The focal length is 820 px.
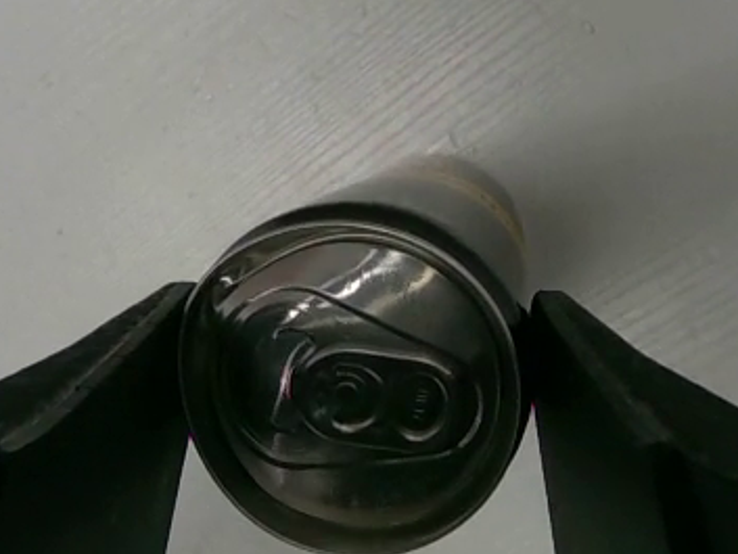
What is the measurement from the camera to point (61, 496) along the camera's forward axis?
0.303 feet

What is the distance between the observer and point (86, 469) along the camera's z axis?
0.324 feet

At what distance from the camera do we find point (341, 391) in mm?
125

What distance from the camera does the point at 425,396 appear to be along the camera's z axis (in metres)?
0.123

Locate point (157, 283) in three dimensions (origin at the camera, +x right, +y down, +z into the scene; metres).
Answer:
(-0.072, 0.002, 0.284)

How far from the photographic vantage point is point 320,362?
12.5 cm

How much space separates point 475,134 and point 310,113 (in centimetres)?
5.4

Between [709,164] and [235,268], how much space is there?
0.172 meters

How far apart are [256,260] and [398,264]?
22 mm

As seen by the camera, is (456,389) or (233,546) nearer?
(456,389)

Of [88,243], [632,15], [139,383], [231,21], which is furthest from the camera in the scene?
[88,243]

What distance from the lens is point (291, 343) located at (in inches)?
4.93

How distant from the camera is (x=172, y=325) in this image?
5.19 inches

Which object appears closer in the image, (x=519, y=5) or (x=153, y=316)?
(x=153, y=316)

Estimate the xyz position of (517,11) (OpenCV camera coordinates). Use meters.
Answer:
(0.046, -0.082, 0.245)

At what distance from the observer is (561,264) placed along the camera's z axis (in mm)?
256

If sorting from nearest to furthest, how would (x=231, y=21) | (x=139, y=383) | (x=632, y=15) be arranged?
(x=139, y=383) < (x=632, y=15) < (x=231, y=21)

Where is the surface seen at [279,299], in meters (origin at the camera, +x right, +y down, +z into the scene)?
(-0.014, 0.003, 0.125)

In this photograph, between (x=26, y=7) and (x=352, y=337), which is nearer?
(x=352, y=337)

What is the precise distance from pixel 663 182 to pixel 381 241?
0.154 meters

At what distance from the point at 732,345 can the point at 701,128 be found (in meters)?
0.068

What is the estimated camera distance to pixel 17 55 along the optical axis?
27.9cm
